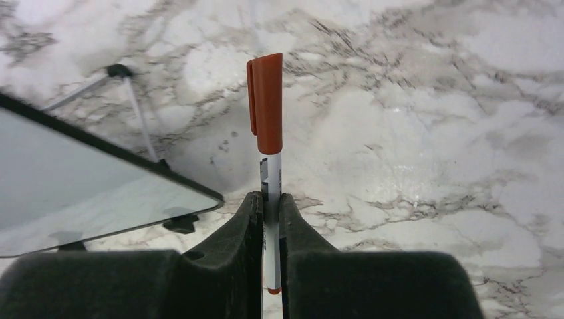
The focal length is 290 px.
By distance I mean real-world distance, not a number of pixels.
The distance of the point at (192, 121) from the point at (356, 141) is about 0.15 metres.
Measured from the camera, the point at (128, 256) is 0.03 metres away.
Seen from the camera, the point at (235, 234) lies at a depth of 0.09 metres.
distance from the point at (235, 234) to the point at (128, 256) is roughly 0.06 metres
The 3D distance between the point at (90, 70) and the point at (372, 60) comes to 0.27 metres.
